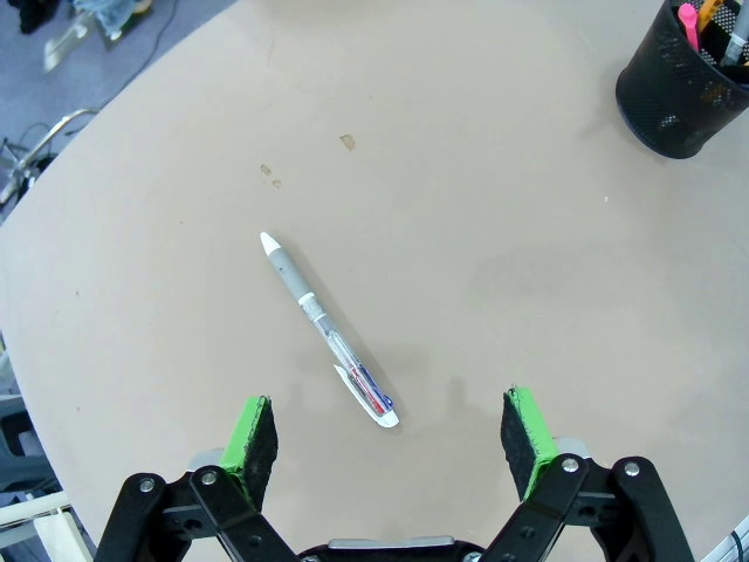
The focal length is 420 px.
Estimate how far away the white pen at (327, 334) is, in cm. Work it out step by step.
Actual size ≈ 13.8 cm
Endpoints: (260, 239), (392, 427)
Size in the image = √((392 − 260)² + (427 − 239)²) = 230 px
Distance = focal length × actual size ÷ size in the image = 420 × 13.8 ÷ 230 = 25.2 cm
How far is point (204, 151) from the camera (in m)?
0.278
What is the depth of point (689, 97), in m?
0.172
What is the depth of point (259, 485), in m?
0.117
